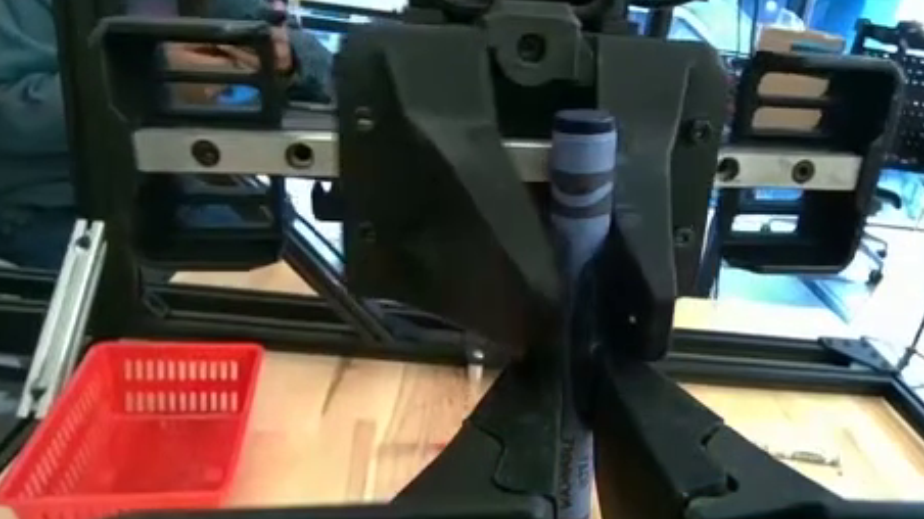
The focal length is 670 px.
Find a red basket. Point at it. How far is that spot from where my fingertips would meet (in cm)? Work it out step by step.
Where the fingertips would meet: at (588, 369), depth ~ 10.9 cm
Red basket: at (135, 442), depth ~ 45.8 cm
Ahead = object depth - fingertip depth = 45.8 - 10.9 = 34.9 cm
Right of the fingertips ~ -28.1 cm
Down from the fingertips ~ 11.1 cm
Distance = sqrt(ahead**2 + right**2 + down**2) = sqrt(34.9**2 + (-28.1)**2 + 11.1**2) = 46.2 cm
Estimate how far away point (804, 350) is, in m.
0.701
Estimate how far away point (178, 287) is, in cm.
62.1
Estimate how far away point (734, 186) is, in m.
0.170
